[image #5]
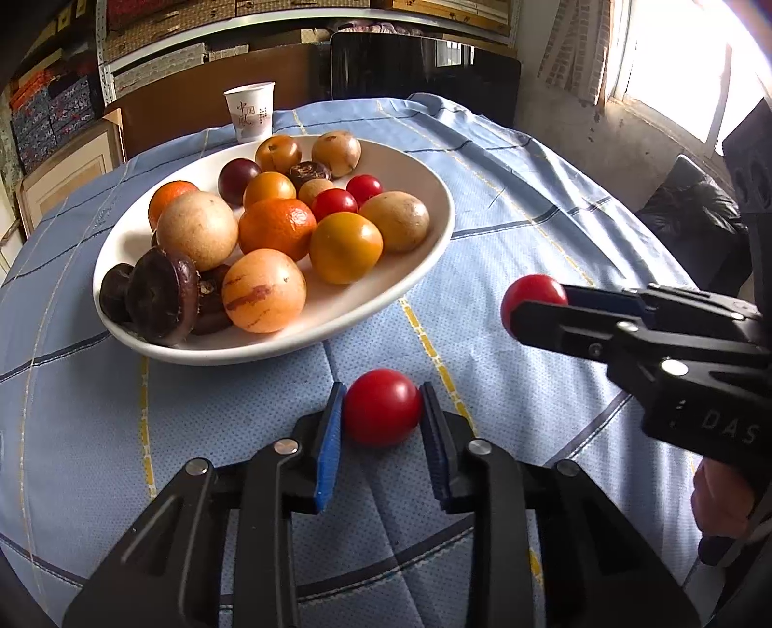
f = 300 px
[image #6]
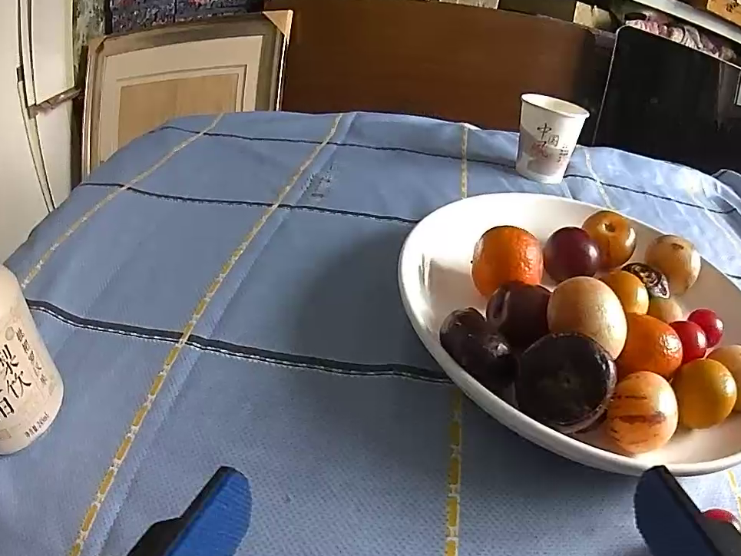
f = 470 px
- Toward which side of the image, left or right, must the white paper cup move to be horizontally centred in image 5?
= right
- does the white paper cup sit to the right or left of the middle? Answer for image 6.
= right
